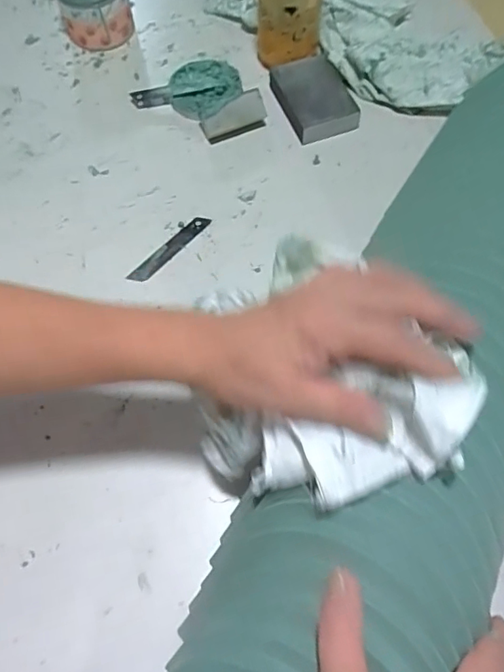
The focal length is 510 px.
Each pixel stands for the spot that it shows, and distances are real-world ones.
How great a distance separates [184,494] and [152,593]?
0.241ft

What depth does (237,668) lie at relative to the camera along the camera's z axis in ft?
0.826

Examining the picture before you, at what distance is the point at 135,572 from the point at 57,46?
2.058 ft

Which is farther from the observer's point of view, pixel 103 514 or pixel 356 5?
pixel 356 5

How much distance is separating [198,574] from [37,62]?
614 mm

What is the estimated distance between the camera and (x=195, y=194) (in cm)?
52.9

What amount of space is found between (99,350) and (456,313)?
19.5cm

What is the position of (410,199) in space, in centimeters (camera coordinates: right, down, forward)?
(13.4, -11.6, 42.9)

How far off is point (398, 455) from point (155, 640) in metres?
0.234

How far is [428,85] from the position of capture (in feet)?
1.832

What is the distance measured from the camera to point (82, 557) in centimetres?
38.6

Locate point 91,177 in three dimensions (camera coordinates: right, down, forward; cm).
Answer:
(-17.3, -17.1, 54.8)

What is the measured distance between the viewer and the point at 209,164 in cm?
54.5

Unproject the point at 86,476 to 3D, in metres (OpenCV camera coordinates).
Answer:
(-0.135, 0.115, 0.412)

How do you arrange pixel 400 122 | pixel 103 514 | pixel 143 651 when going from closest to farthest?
pixel 143 651
pixel 103 514
pixel 400 122

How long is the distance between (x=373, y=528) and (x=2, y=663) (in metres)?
0.284

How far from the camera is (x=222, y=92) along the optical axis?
57.1 cm

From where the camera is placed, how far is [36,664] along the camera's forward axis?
35.4cm

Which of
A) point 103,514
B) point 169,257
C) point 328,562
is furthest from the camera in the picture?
point 169,257

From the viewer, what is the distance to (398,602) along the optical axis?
0.255 m

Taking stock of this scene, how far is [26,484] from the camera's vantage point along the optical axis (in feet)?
1.345

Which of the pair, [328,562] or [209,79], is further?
[209,79]
